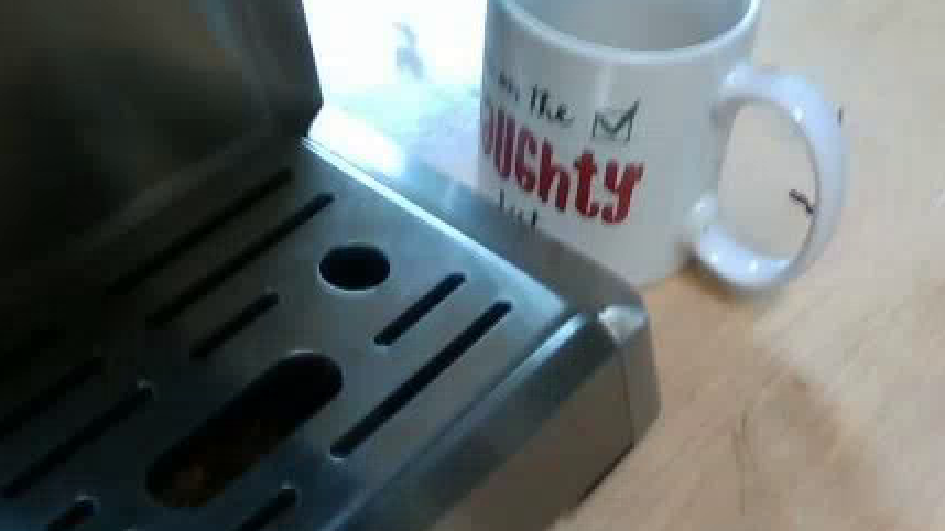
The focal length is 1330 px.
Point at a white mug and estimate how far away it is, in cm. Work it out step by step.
Pixel: (580, 133)
Edges: (480, 86), (832, 107)
Size in the image = sqrt((832 - 480)**2 + (107 - 86)**2) = 353 px
True size ~ 10.3 cm
Distance = focal length * true size / size in the image = 1330 * 10.3 / 353 = 38.8 cm
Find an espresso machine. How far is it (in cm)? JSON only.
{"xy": [261, 410], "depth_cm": 32.4}
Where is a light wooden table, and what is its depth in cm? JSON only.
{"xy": [943, 375], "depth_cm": 42.3}
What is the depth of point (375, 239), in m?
0.358
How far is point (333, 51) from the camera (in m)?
0.507
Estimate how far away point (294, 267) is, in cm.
34.8
